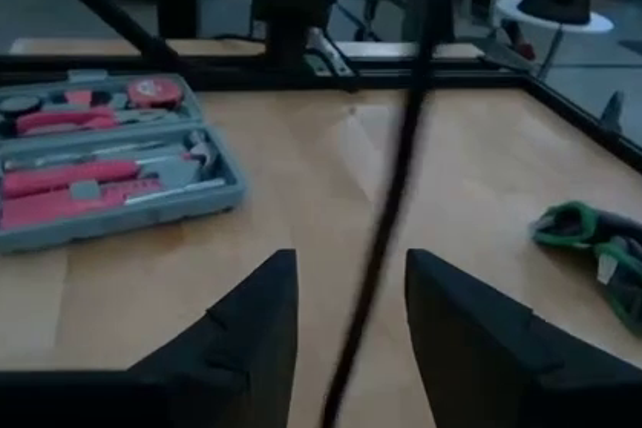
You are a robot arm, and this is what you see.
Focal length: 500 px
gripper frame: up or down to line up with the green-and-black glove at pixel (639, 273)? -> down
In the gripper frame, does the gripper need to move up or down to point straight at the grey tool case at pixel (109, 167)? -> down
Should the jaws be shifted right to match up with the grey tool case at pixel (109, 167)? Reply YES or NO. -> NO
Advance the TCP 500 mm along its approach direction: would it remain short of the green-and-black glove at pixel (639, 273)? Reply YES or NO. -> NO
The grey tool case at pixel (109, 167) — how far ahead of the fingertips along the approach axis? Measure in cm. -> 31.5 cm
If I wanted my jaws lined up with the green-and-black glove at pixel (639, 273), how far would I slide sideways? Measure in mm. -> right: 237 mm
